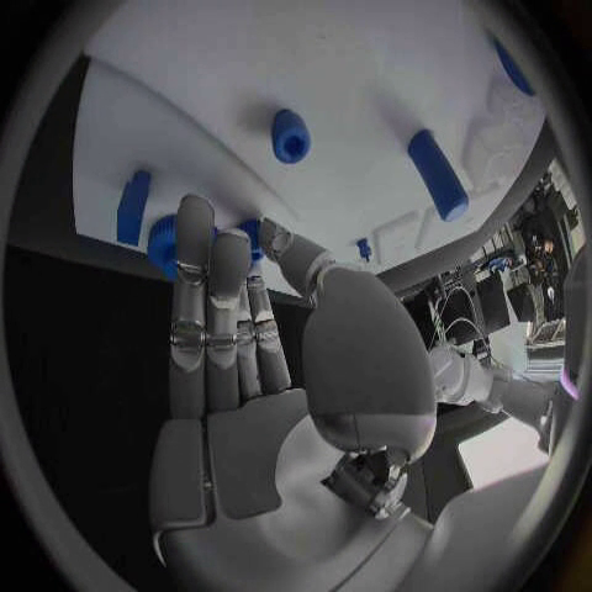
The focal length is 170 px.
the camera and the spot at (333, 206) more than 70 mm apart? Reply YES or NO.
YES
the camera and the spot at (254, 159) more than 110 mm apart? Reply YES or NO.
NO
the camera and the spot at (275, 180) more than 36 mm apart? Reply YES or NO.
YES
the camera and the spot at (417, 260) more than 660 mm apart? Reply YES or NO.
NO
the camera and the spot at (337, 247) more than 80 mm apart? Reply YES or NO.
YES
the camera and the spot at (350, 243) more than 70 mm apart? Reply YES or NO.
YES
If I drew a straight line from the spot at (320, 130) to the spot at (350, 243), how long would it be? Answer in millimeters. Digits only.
131
